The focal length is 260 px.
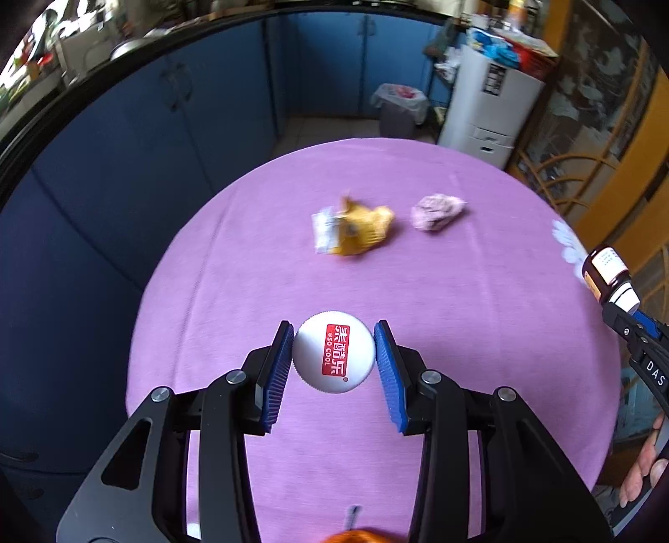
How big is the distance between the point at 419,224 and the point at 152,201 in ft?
1.593

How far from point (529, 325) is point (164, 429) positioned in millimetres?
265

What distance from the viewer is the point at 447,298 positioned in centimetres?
19.9

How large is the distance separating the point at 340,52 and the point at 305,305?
149.8cm

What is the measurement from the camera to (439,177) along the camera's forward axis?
0.908 ft

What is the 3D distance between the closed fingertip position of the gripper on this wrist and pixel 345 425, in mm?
76

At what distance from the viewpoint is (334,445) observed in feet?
0.477

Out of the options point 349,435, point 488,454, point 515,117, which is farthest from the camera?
point 515,117

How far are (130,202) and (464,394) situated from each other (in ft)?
1.682

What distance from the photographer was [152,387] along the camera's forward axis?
0.522 ft

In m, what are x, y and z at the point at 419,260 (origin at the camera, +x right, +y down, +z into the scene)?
(0.076, -0.008, 0.219)

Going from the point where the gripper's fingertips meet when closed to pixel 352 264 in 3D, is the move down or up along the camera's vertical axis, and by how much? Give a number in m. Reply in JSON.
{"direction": "up", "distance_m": 0.039}

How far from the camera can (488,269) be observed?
21.4 cm

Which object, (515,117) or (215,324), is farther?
(515,117)

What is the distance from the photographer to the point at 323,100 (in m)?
1.346

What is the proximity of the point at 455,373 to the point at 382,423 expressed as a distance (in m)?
0.066

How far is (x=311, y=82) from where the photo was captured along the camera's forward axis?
123.3 centimetres

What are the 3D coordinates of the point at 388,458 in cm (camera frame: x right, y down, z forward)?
(3.8, 13.0, 13.9)

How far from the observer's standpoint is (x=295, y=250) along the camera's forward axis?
225 millimetres

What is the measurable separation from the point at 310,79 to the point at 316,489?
1680mm

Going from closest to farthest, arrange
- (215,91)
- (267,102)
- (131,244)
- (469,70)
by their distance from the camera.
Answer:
(131,244) < (215,91) < (469,70) < (267,102)

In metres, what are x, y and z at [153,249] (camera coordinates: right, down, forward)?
(-0.366, -0.040, 0.431)

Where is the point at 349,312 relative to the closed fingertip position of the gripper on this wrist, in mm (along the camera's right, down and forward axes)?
(12, -2, 65)

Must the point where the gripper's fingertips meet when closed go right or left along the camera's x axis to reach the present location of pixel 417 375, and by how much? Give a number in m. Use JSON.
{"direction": "right", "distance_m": 0.029}

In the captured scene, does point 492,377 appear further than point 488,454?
Yes

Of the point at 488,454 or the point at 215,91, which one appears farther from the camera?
the point at 215,91

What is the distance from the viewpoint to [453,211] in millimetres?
234
